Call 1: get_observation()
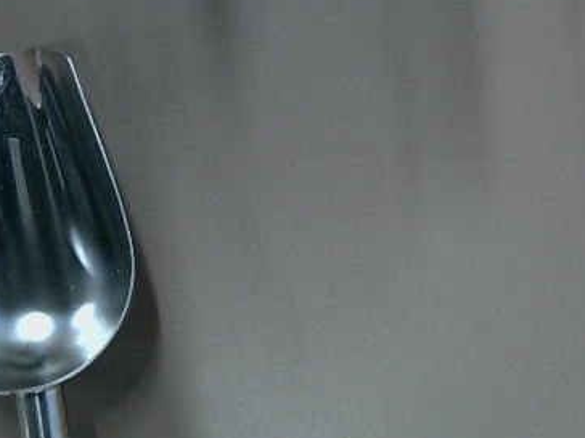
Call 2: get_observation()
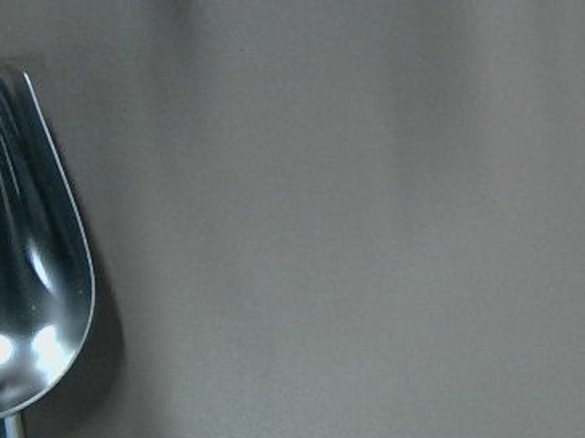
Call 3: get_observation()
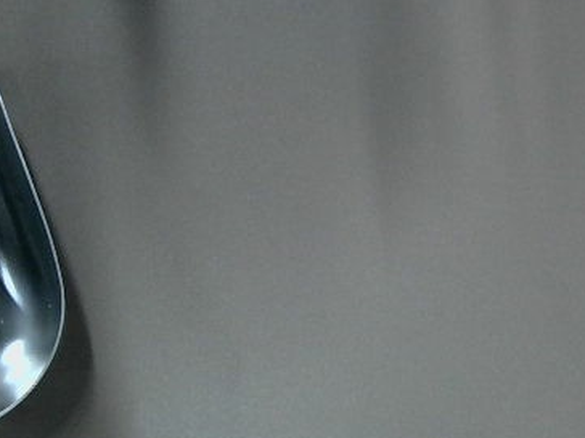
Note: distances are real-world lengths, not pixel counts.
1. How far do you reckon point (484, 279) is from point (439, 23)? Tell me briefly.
Somewhere around 12.0 centimetres.
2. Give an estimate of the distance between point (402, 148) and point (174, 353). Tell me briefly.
My estimate is 14.1 centimetres.
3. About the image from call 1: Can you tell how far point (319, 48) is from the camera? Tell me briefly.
Point (319, 48) sits about 33.8 centimetres away.
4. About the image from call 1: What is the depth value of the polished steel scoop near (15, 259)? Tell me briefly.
Around 31.0 centimetres.
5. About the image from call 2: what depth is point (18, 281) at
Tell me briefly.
30.3 centimetres.
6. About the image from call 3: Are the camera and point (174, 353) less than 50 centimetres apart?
Yep
